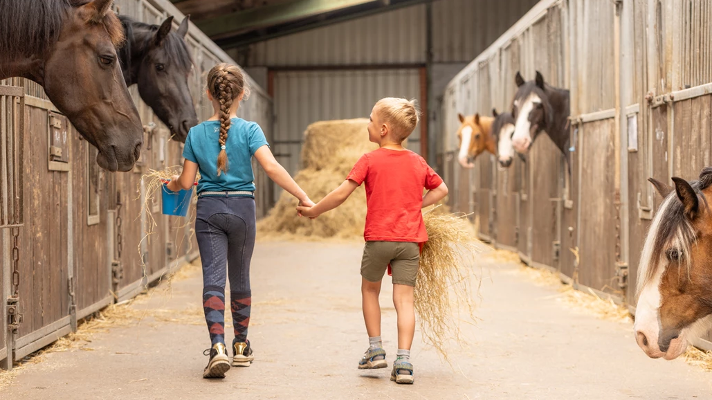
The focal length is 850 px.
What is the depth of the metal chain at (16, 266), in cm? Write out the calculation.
Endpoints: (15, 227), (15, 296)
True span ≈ 31.8 cm
Span in pixels = 296 − 227 = 69 px
Depth = focal length × true span / span in pixels = 850 × 31.8 / 69 = 391.7 cm
